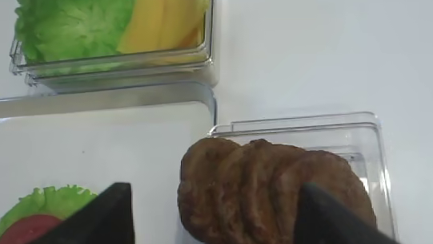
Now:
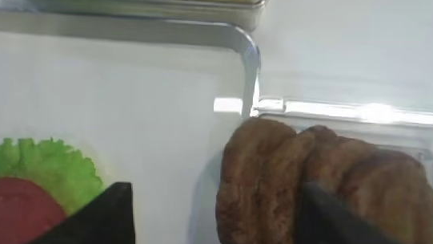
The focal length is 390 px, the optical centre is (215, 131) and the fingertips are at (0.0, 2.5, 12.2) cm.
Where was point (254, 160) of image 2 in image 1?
[204, 164]
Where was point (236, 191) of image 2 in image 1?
[190, 185]
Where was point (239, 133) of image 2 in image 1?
[193, 146]
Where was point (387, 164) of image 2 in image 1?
[308, 157]
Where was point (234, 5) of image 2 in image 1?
[190, 65]
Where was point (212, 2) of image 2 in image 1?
[175, 66]
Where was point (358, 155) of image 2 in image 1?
[287, 154]
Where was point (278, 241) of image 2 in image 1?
[227, 223]
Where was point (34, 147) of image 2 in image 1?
[55, 192]
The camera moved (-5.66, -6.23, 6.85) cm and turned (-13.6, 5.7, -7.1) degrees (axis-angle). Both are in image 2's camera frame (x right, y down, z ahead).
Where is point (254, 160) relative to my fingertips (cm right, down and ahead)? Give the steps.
In image 1: (204, 164)
Lens distortion: small
With the camera's turn undone = (204, 164) rotated by (13.6, -5.7, 7.1) degrees = (166, 67)
Parallax in y = 67 - 160 = -93 px
Pixels from centre = 67 - 131 = -64 px
Depth = (focal length * move down - pixels from centre * move ahead) / parallax = (390 * (-6.23) - (-64) * 6.85) / (-93) = (-2429.7 - (-438.4)) / (-93) = -1991.3 / (-93) = 21.4 cm
Right of the camera = (x - centre x) * depth / focal length = (254 - 215) * 21.4 / 390 = 2.1 cm
Down from the camera = (y - centre y) * depth / focal length = (160 - 131) * 21.4 / 390 = 1.6 cm
From the fingertips = (right, down, depth) - fingertips = (2.1, 1.6, 21.4) - (0.0, 2.5, 12.2) = (2.1, -0.9, 9.2) cm
Would the fingertips close on that exact spot? no
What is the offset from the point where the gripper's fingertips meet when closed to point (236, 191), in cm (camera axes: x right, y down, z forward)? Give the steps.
In image 1: (190, 185)
Lens distortion: small
With the camera's turn undone = (190, 185) rotated by (13.6, -5.7, 7.1) degrees = (150, 86)
Parallax in y = 86 - 191 = -105 px
Pixels from centre = 86 - 131 = -45 px
Depth = (focal length * move down - pixels from centre * move ahead) / parallax = (390 * (-6.23) - (-45) * 6.85) / (-105) = (-2429.7 - (-308.25)) / (-105) = -2121.45 / (-105) = 20.2 cm
Right of the camera = (x - centre x) * depth / focal length = (236 - 215) * 20.2 / 390 = 1.1 cm
Down from the camera = (y - centre y) * depth / focal length = (191 - 131) * 20.2 / 390 = 3.1 cm
From the fingertips = (right, down, depth) - fingertips = (1.1, 3.1, 20.2) - (0.0, 2.5, 12.2) = (1.1, 0.6, 8.0) cm
Would the fingertips close on that exact spot? no
